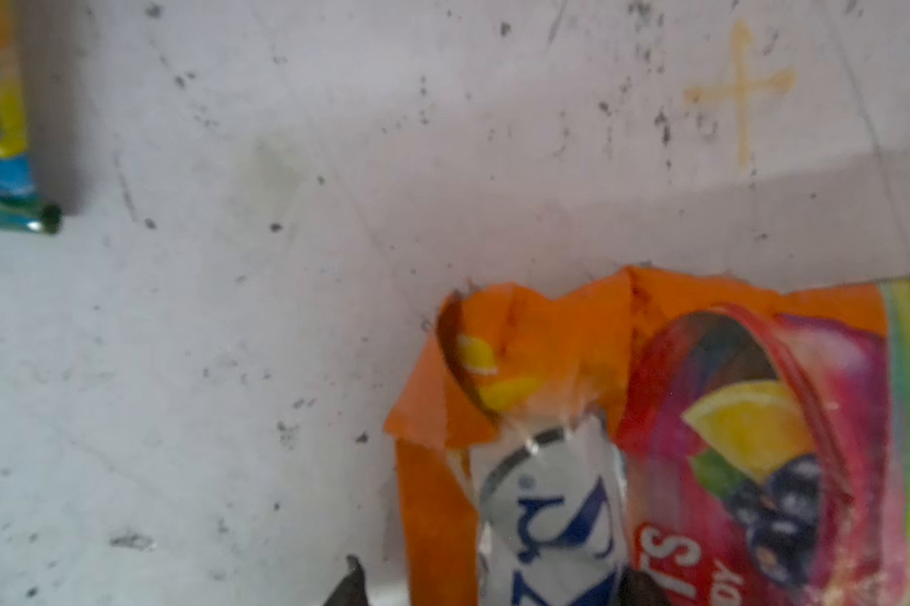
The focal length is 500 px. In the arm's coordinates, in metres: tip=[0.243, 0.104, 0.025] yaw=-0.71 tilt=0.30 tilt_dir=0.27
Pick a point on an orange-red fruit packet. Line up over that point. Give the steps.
Orange-red fruit packet: pixel (877, 463)
Where the gripper would land: (489, 603)
Offset right in the picture ~ 0.060 m
Offset up in the picture ~ 0.032 m
Picture right, in the arm's axes = (cos(yaw), sin(yaw)) = (cos(-0.71), sin(-0.71)) = (0.758, -0.652)
Picture up, in the arm's axes = (-sin(yaw), cos(yaw)) = (0.652, 0.758)
Move = offset right * picture right + offset up * picture up = 0.060 * (0.758, -0.652) + 0.032 * (0.652, 0.758) = (0.066, -0.015) m
Target = tip + move = (0.243, 0.104) + (0.066, -0.015) = (0.309, 0.089) m
Length of the move = sqrt(0.066**2 + (-0.015)**2) = 0.068 m
Lined up already (within 0.02 m)? 0.068 >= 0.02, so no
